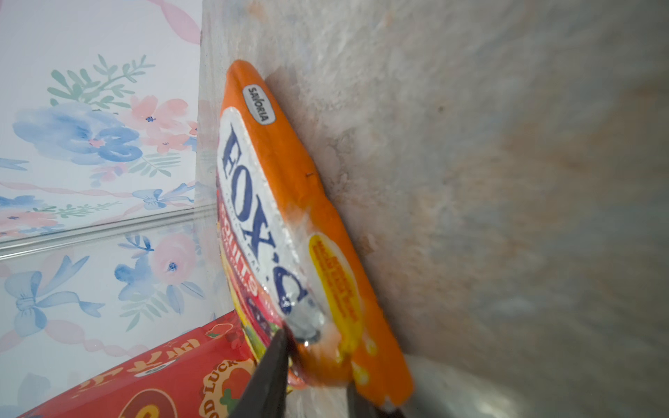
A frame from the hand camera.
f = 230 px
Given the point at x=521, y=87 and the point at x=131, y=330, the farther one from the lens is the point at x=131, y=330.
The 3D distance between the point at x=162, y=209 and the point at x=215, y=332 comes to 23.4 inches.
Seen from the camera, the point at x=162, y=209 lies at a depth of 27.5 inches.
